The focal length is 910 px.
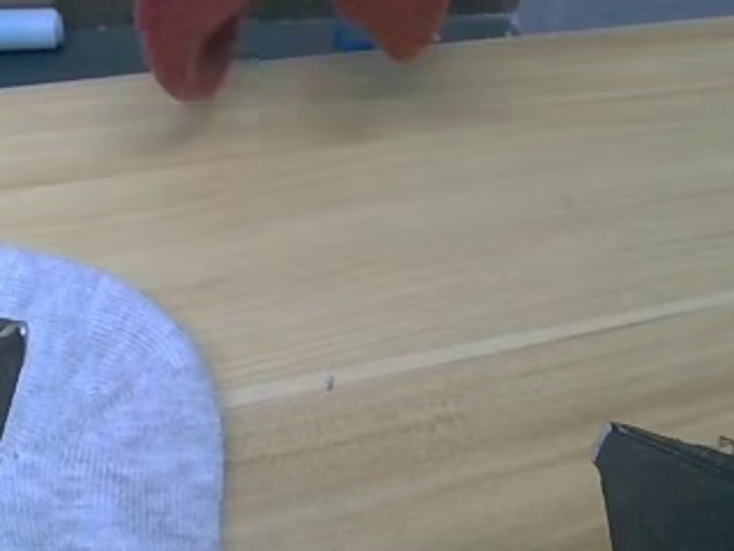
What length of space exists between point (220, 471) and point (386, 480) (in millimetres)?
42

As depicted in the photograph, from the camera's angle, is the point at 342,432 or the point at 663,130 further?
the point at 663,130

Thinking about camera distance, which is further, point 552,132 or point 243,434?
point 552,132

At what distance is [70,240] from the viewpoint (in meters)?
0.237

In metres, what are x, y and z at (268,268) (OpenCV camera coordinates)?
(-0.027, -0.002, 0.243)

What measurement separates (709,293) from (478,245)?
0.216 feet

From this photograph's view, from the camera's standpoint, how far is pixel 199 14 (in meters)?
0.213

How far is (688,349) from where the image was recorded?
0.838ft

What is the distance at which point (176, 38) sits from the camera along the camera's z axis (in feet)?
0.709

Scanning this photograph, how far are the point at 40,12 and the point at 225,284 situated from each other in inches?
36.99

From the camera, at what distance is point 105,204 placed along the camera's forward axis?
0.246 m

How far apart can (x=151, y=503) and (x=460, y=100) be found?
175 millimetres

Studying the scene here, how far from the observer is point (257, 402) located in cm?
21.8

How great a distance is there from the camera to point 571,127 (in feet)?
0.998

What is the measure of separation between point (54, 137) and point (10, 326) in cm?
17.7

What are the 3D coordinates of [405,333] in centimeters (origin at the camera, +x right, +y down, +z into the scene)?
(0.9, 1.5, 24.1)

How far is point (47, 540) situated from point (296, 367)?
0.244ft

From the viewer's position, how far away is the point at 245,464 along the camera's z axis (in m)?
0.208

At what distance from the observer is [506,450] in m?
0.226

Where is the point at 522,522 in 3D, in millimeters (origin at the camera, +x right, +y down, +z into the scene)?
(36, 58, 215)
